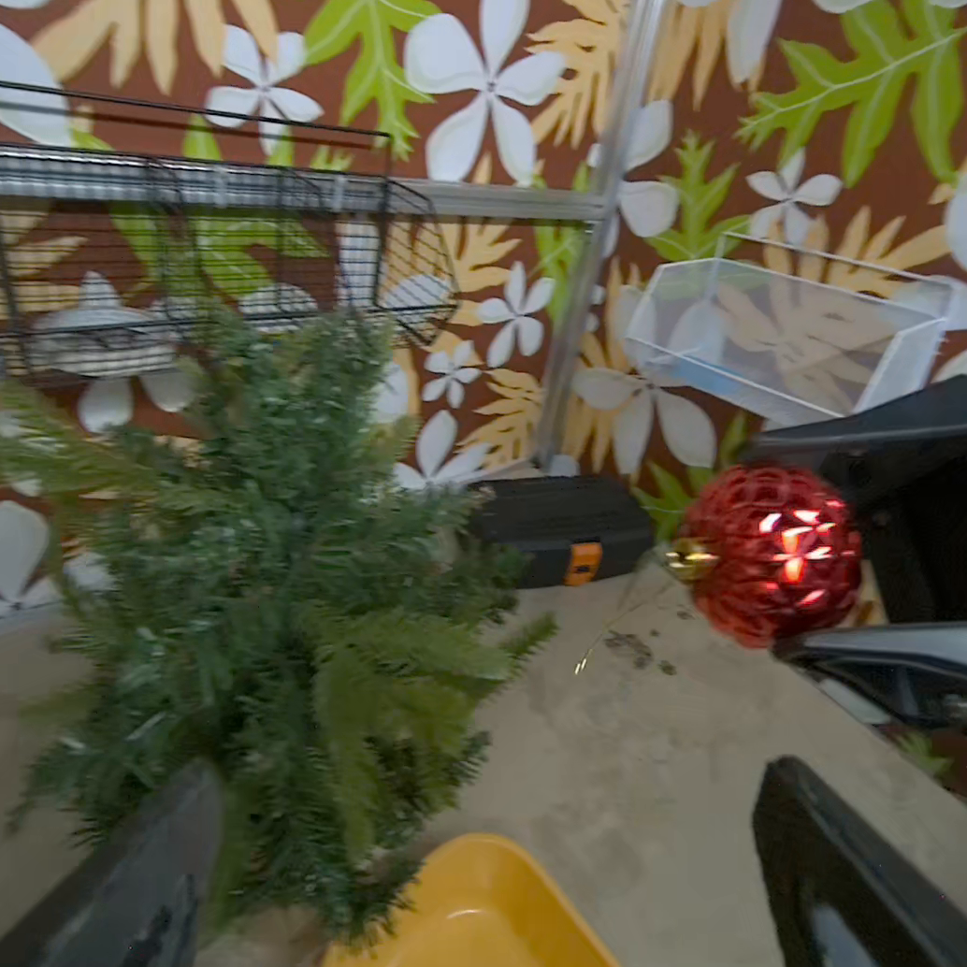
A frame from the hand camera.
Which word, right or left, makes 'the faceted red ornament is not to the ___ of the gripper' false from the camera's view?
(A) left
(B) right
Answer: (B)
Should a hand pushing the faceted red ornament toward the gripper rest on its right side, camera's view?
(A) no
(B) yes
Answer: (B)
